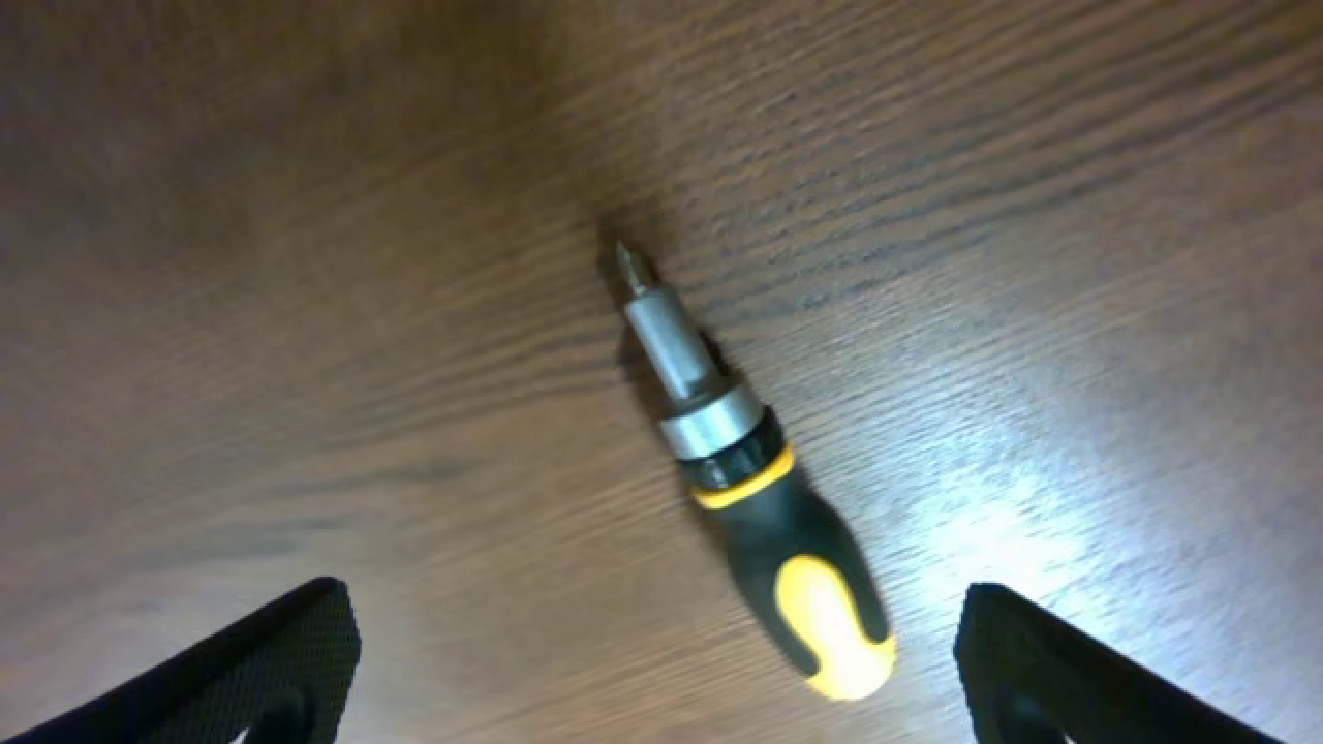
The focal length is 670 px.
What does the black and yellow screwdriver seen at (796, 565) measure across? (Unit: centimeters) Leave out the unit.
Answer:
2.3
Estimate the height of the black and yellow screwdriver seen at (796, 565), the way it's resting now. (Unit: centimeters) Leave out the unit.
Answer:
2.7
